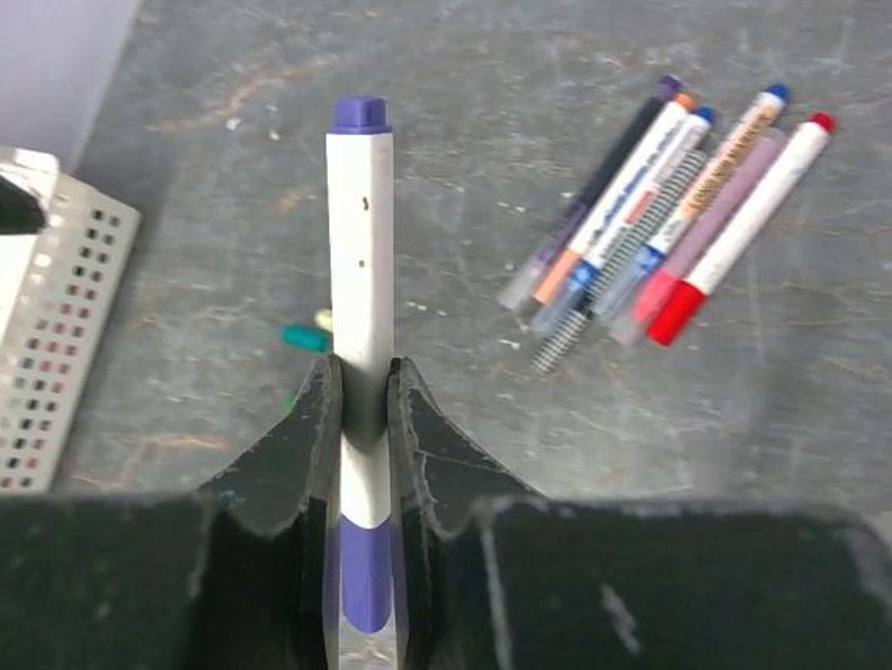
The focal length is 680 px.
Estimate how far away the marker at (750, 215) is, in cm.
29.5
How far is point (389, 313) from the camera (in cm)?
14.0
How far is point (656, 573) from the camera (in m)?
0.032
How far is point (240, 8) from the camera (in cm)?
54.2
